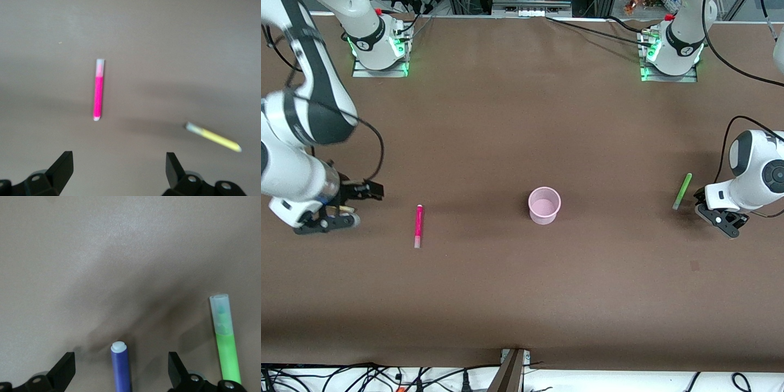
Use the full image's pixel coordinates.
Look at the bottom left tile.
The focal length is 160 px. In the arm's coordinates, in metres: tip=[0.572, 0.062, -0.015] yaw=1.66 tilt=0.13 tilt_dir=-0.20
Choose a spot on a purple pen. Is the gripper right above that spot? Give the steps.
Purple pen: at (121, 371)
Going straight down, the gripper lands at: (121, 355)
Error right in the image ≈ 0.000 m
Error up in the image ≈ -0.010 m
Image right, in the arm's axes = (cos(yaw), sin(yaw)) = (cos(1.66), sin(1.66)) = (-0.089, 0.996)
Image up, in the arm's axes = (-sin(yaw), cos(yaw)) = (-0.996, -0.089)
Move = error right · image right + error up · image up = 0.000 · (-0.089, 0.996) + (-0.010) · (-0.996, -0.089) = (0.010, 0.001) m
New position = tip + move = (0.572, 0.062) + (0.010, 0.001) = (0.582, 0.063) m
Length of the move = √(0.010² + 0.001²) = 0.010 m
Lined up (within 0.02 m)? 0.010 < 0.02, so yes
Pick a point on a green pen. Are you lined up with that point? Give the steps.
Green pen: at (226, 347)
Going straight down, the gripper lands at: (121, 355)
Error right in the image ≈ 0.100 m
Error up in the image ≈ 0.015 m
Image right, in the arm's axes = (cos(yaw), sin(yaw)) = (cos(1.66), sin(1.66)) = (-0.089, 0.996)
Image up, in the arm's axes = (-sin(yaw), cos(yaw)) = (-0.996, -0.089)
Move = error right · image right + error up · image up = 0.100 · (-0.089, 0.996) + 0.015 · (-0.996, -0.089) = (-0.024, 0.098) m
New position = tip + move = (0.572, 0.062) + (-0.024, 0.098) = (0.548, 0.160) m
Length of the move = √((-0.024)² + 0.098²) = 0.101 m
Lined up (within 0.02 m)? 0.101 ≥ 0.02, so no
